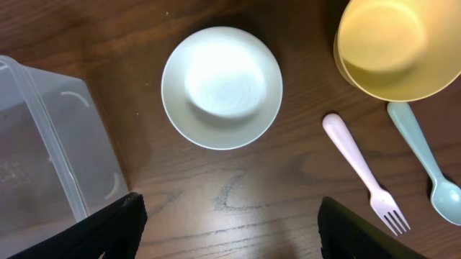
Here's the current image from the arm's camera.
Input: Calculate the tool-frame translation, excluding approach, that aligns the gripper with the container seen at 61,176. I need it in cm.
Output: left by 14.6, down by 5.1
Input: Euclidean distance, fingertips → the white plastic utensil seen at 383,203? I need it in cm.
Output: 26.1
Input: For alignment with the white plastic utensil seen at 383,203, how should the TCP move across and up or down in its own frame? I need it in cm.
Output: right by 18.2, down by 12.3
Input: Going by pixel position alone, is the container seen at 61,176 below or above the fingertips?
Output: above
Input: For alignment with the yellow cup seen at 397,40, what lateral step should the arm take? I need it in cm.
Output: right by 18.3
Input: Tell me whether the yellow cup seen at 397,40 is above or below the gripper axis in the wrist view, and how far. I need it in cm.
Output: up by 5.4
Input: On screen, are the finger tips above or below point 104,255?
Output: above
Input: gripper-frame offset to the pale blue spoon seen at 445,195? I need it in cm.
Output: right by 24.8, down by 10.9, forward by 14.0
